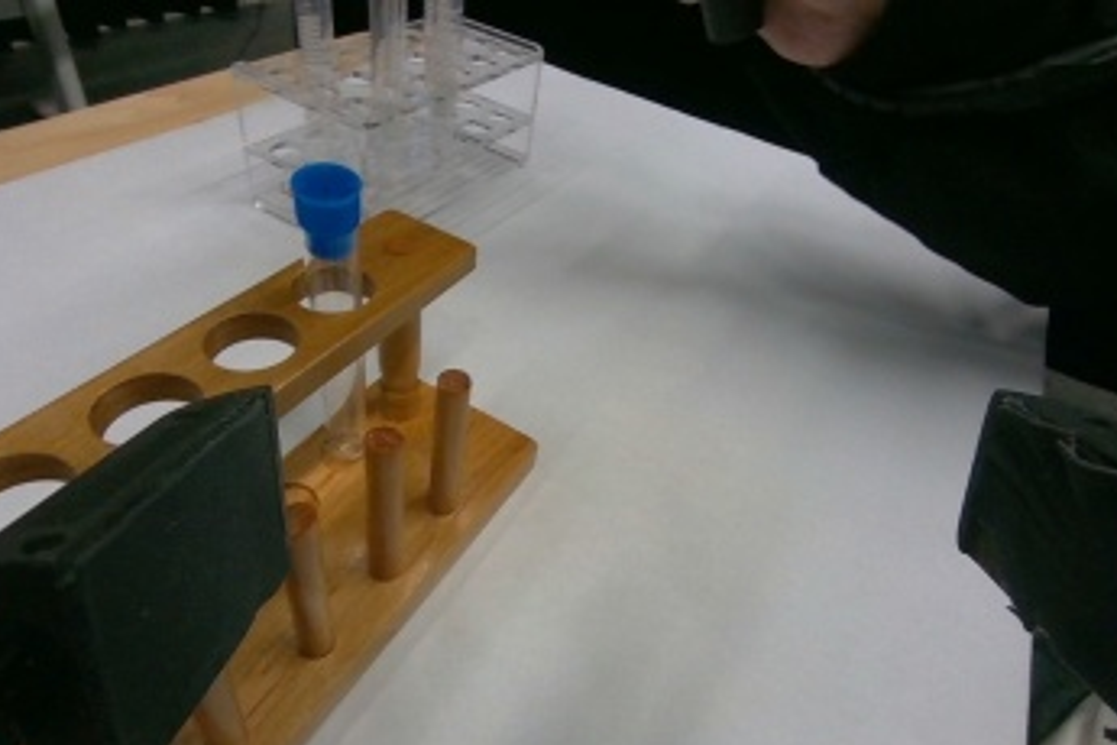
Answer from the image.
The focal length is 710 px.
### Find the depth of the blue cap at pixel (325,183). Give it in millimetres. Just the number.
168

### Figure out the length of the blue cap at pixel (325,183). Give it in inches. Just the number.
0.9

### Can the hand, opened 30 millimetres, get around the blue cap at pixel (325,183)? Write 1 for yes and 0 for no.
1

